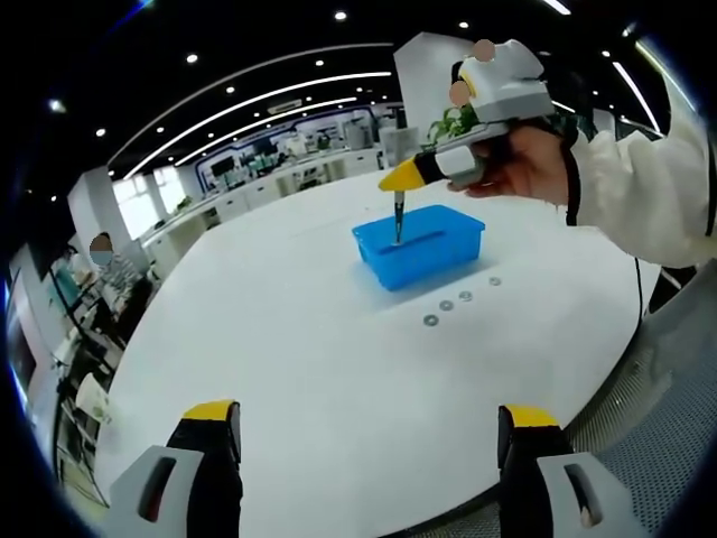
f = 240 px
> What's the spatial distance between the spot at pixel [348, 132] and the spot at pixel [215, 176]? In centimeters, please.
356.2 cm
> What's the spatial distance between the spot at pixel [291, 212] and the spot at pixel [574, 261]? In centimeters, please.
76.6 cm
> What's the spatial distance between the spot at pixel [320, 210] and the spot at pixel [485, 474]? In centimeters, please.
70.2 cm
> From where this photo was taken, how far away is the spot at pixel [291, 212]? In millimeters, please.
716 mm
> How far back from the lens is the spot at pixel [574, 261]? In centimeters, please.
27.7 cm
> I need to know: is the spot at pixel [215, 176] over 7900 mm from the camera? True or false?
false
